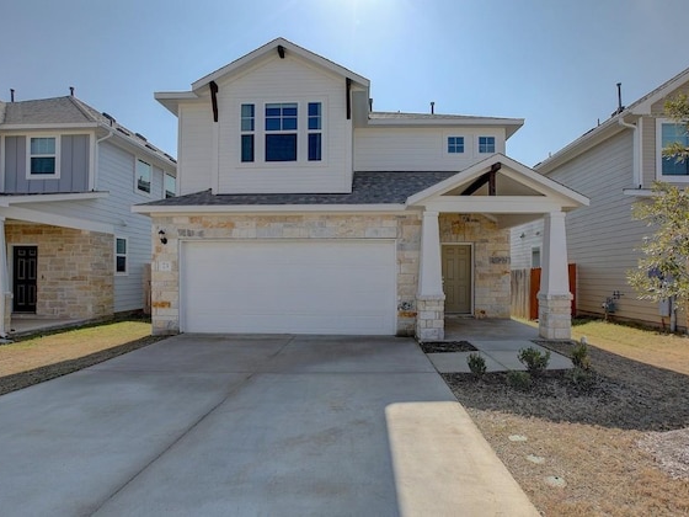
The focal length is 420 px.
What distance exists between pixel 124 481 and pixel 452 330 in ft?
26.6

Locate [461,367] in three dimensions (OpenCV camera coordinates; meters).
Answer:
(1.91, 1.76, 6.69)

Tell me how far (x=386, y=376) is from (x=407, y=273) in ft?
12.1

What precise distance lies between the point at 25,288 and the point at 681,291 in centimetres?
1645

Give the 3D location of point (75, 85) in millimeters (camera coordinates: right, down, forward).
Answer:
(-9471, -6108, 14978)

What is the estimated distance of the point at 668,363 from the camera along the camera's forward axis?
727cm

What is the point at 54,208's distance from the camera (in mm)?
11415

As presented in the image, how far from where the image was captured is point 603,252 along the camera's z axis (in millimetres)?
12941

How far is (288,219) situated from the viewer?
986cm

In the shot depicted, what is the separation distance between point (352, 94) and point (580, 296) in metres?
10.3

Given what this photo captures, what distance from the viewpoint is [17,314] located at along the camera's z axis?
13.4 metres

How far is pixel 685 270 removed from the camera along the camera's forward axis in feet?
11.9

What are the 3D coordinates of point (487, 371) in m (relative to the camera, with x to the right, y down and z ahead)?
(2.25, 1.76, 6.45)

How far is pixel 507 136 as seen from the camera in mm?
12638

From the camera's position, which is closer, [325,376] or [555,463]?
[555,463]

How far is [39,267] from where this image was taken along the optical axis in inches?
517

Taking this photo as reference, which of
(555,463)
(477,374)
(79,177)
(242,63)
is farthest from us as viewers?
(79,177)

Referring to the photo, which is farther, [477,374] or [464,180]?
[464,180]

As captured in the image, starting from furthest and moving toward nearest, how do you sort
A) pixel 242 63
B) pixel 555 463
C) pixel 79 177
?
1. pixel 79 177
2. pixel 242 63
3. pixel 555 463

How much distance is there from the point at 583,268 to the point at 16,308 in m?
18.7

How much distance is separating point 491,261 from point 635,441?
28.0ft

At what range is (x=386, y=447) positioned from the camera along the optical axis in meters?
3.91

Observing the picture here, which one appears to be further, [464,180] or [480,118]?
[480,118]
